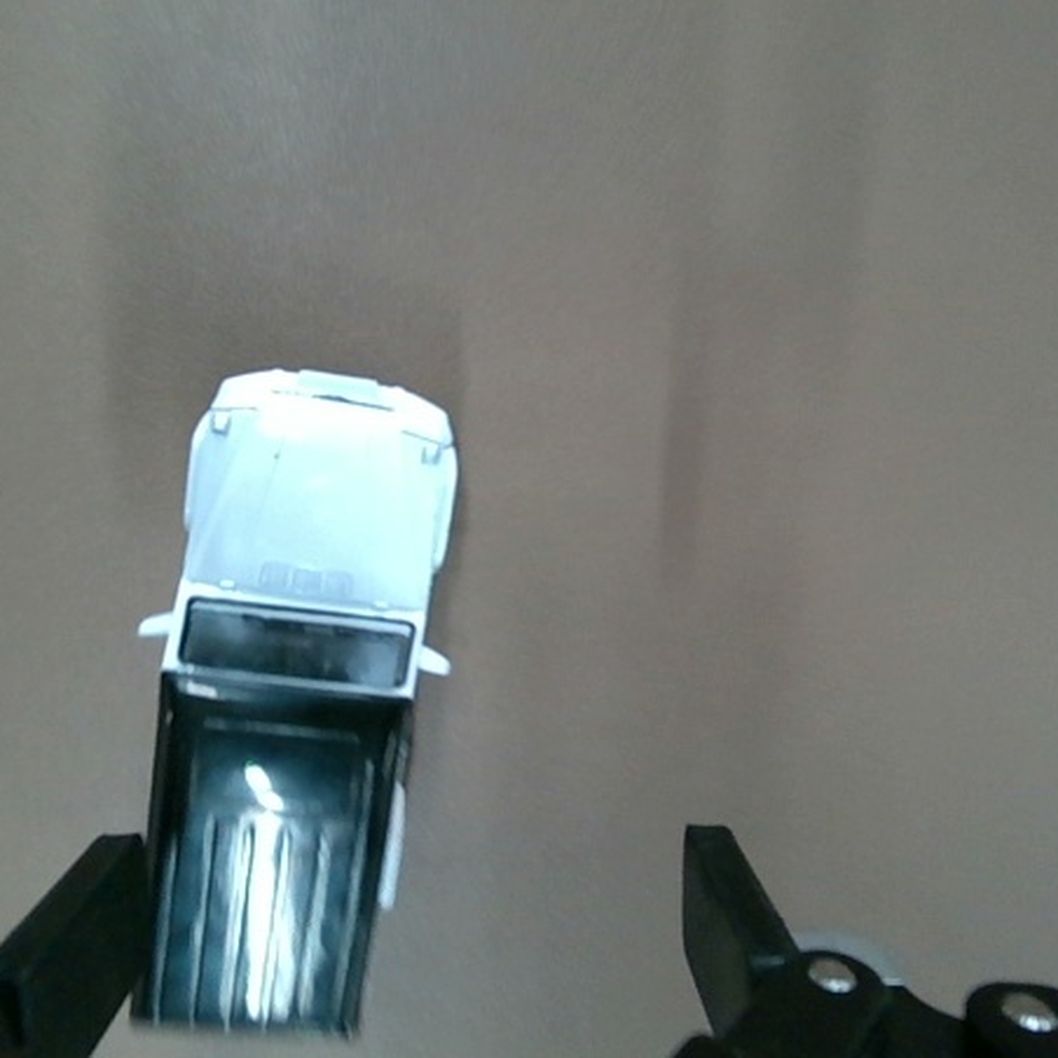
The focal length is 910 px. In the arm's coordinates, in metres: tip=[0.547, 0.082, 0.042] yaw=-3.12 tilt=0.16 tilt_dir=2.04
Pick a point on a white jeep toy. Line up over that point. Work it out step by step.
White jeep toy: pixel (307, 544)
Spot straight below the gripper: (418, 741)
Offset right in the picture ≈ -0.017 m
Offset up in the picture ≈ 0.058 m
Picture right, in the arm's axes = (cos(yaw), sin(yaw)) = (cos(-3.12), sin(-3.12)) = (-1.000, -0.022)
Picture up, in the arm's axes = (-sin(yaw), cos(yaw)) = (0.022, -1.000)
Move = offset right × picture right + offset up × picture up = -0.017 × (-1.000, -0.022) + 0.058 × (0.022, -1.000) = (0.018, -0.058) m
Goal = tip + move = (0.547, 0.082) + (0.018, -0.058) = (0.565, 0.024) m
Length of the move = √(0.018² + (-0.058)²) = 0.061 m
Already lined up (within 0.02 m)? 0.061 ≥ 0.02, so no
